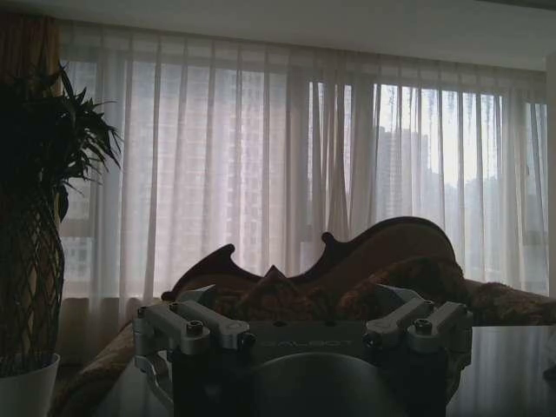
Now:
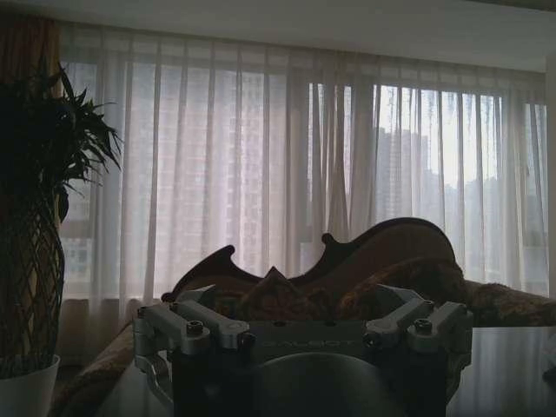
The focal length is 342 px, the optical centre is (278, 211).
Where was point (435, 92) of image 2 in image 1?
[435, 91]
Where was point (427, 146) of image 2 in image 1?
[428, 145]
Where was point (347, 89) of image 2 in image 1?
[348, 88]
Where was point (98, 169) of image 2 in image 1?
[98, 168]
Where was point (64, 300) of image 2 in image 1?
[64, 298]
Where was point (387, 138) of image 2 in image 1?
[388, 137]
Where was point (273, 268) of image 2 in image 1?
[273, 267]
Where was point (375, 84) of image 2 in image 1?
[376, 83]
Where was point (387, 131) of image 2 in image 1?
[387, 130]
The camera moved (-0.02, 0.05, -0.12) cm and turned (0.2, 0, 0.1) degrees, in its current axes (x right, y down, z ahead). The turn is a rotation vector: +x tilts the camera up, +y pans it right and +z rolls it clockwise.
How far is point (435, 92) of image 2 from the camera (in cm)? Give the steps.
Match in image 1: (435, 91)
Lens distortion: small
Without the rotation = (435, 91) rotated by (-0.2, 0, -0.1) degrees = (435, 92)
Shift in x = 435 - 435 = 0 px, too small to triangulate
Depth ≈ 274.5 cm
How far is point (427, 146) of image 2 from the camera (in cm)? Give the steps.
Match in image 1: (428, 145)
Lens distortion: small
Without the rotation = (428, 145) rotated by (-0.2, 0, -0.1) degrees = (428, 146)
Shift in x = 428 - 427 = 1 px, too small to triangulate
Depth ≈ 271.3 cm
